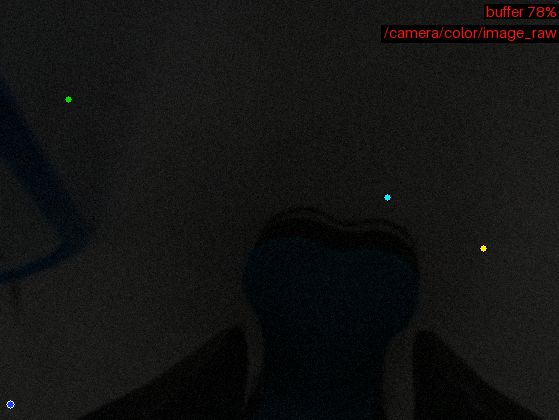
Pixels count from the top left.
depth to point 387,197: 14.7 cm
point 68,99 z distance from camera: 15.3 cm
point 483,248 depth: 14.6 cm
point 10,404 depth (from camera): 19.4 cm
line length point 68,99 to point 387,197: 7.7 cm
